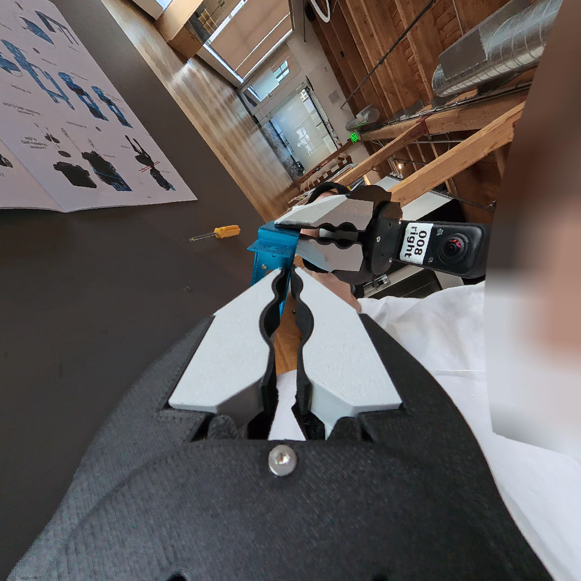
**What depth would a depth sensor at the camera report for the printed instruction sheet at x=63, y=126? I need it in millimetres.**
231 mm.

**Give me the range from the camera to the bracket at x=273, y=248. I need it in millimetres.**
147 mm.

**Figure out whether the surface at x=35, y=344 or the small yellow screwdriver at x=220, y=232 is nearer the camera.**
The surface at x=35, y=344.

**Please compare the surface at x=27, y=368 and the surface at x=369, y=411 and say which is nearer to the camera.**
The surface at x=369, y=411.

**the surface at x=310, y=295 or the surface at x=237, y=400 nearer to camera**
The surface at x=237, y=400.

**In three-dimensional space, how far apart are the printed instruction sheet at x=63, y=126 and the small yellow screwdriver at x=220, y=232? I need it in millimetres.**
189 mm.

